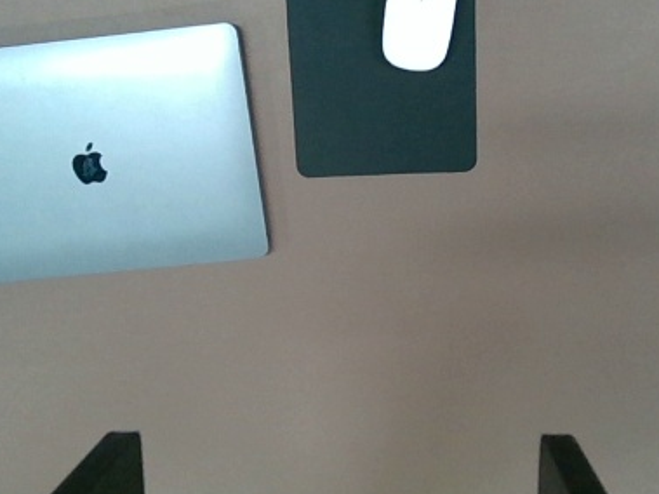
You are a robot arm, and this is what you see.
Input: If I'm looking through this camera, how far away is the point at column 14, row 79? Give it in centimetres. Leave out the unit.
Output: 60.9
Input: Please give distance of the point at column 461, row 37 from the point at column 473, row 119. Give it in centimetres. Leave out the unit.
Output: 7.3
Input: What depth does the camera see the point at column 632, row 223 at? Give it in centimetres. Leave out the unit.
Output: 61.2
Input: the camera and the point at column 42, row 437 more than 200 cm apart? Reply YES or NO.
Output: NO.
